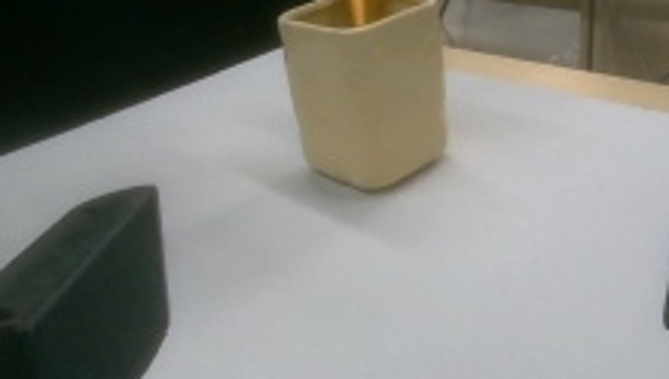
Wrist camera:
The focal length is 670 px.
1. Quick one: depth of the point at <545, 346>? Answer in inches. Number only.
11.5
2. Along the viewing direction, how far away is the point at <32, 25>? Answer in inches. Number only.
41.5
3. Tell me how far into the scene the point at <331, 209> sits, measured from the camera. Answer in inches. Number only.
16.5
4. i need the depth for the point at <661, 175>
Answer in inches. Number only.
15.7
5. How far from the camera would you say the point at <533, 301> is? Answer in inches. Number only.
12.5
